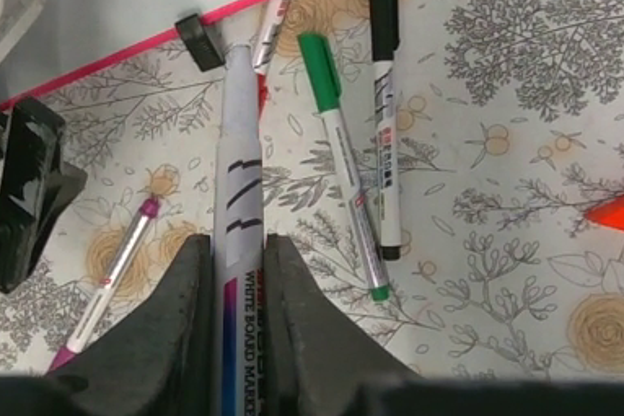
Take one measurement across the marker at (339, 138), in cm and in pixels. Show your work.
Physical size ~ 14.0 cm
Edge pixels: (311, 33), (384, 299)
Apparent size = sqrt((384 - 311)**2 + (299 - 33)**2) = 276 px
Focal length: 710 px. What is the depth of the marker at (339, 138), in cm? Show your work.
Distance = focal length * physical size / apparent size = 710 * 14.0 / 276 = 36.0 cm
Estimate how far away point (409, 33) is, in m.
0.358
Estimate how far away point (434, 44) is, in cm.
35.4
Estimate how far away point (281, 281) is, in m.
0.111
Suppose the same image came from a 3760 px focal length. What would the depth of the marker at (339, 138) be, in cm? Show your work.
Distance = focal length * physical size / apparent size = 3760 * 14.0 / 276 = 190.7 cm
